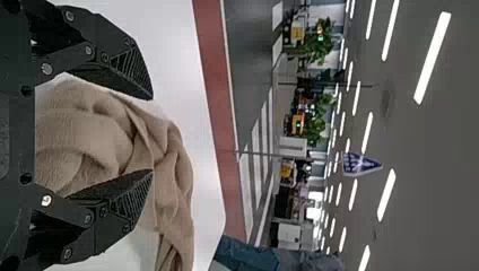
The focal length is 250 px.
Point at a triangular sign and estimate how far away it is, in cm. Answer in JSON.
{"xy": [360, 164], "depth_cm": 318.1}
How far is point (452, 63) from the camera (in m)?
2.94
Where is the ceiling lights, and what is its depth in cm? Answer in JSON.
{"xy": [433, 55], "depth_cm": 335.0}
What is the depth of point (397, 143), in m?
4.56
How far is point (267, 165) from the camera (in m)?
6.85
